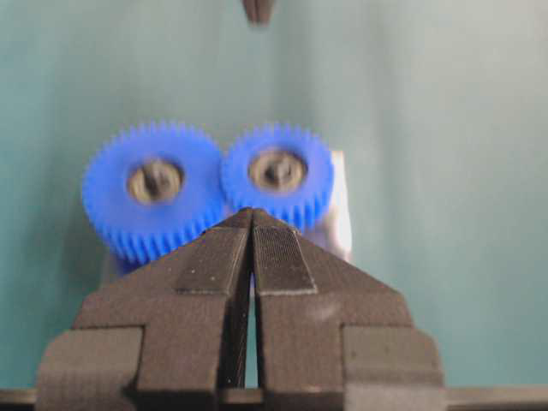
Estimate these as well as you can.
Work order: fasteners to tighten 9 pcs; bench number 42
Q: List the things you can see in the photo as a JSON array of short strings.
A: ["blue gear on the left", "blue gear on the right", "pale base under the gears", "dark grey gripper fingers", "teal surface", "small dark object at the top edge"]
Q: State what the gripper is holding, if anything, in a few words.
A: Nothing that can be seen
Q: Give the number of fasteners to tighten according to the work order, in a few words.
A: 9 pcs
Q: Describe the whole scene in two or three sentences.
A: Two blue toothed wheels with metal centres sit side by side on a pale base, over a teal surface. Dark, blocky gripper fingers rise from the bottom of the view and come together in front of them. The background is blurry, with a small dark object cut off at the top edge.
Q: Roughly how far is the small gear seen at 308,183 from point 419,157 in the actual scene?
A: 126 mm
